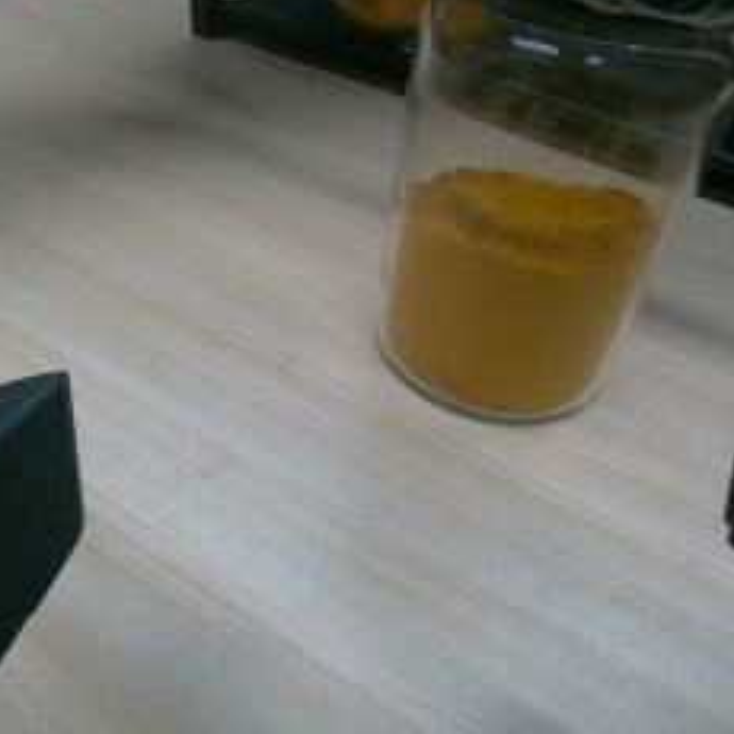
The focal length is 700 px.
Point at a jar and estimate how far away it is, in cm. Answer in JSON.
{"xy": [569, 97], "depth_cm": 11.1}
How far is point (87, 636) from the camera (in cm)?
11.3
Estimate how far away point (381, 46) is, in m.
0.283
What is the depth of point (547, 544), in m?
0.135
